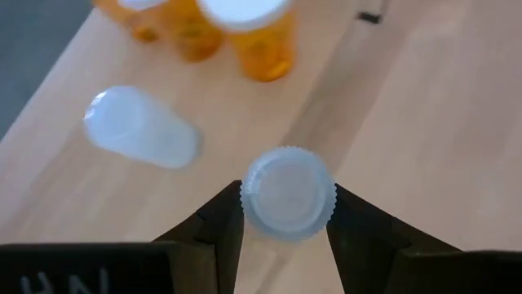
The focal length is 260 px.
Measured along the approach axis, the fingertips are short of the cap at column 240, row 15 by 3.1 cm.
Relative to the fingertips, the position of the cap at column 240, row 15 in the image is higher.
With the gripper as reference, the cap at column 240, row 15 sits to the left.
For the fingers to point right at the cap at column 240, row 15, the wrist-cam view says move up.
